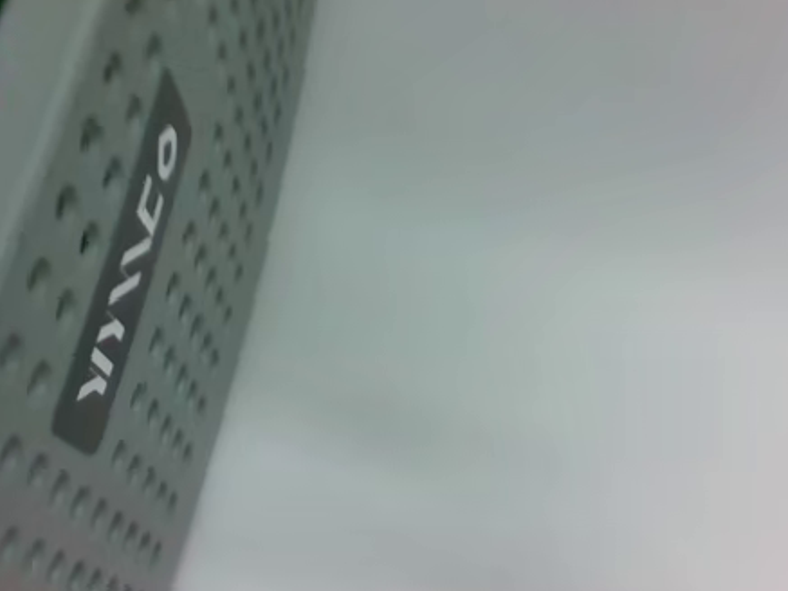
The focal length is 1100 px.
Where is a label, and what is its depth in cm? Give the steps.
Position in the image: (154, 184)
Edge pixels: (72, 445), (182, 101)
Size in the image = √((182 − 72)² + (445 − 101)²) = 361 px
Actual size ≈ 5.7 cm
Distance from the camera = focal length × actual size ÷ size in the image = 1100 × 5.7 ÷ 361 = 17.4 cm
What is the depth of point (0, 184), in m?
0.110
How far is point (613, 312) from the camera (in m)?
0.257
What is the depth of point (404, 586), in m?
0.241
